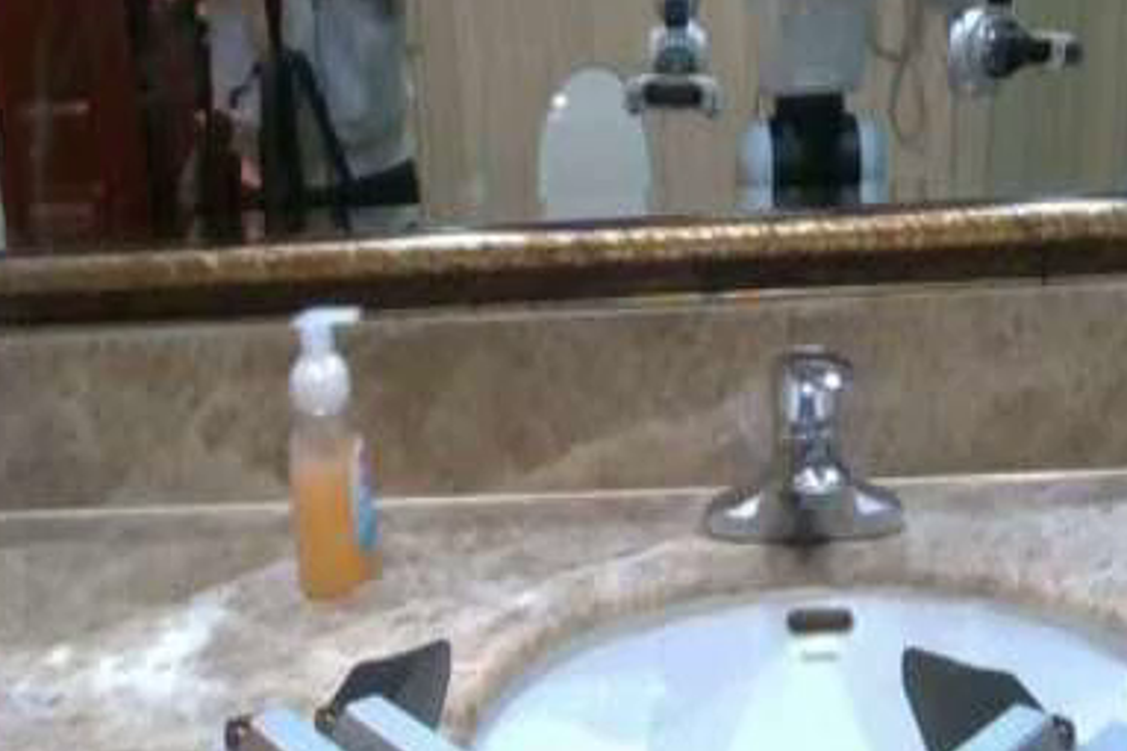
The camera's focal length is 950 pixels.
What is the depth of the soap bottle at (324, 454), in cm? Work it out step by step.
Physical size ≈ 5.0 cm
Edge pixels: (288, 457), (362, 452)
Size in pixels = √((362 - 288)² + (457 - 452)²) = 74 px
Depth = focal length · physical size / size in pixels = 950 · 5.0 / 74 = 64.2 cm
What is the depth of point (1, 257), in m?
0.774
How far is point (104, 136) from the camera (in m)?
1.895
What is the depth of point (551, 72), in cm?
284.7
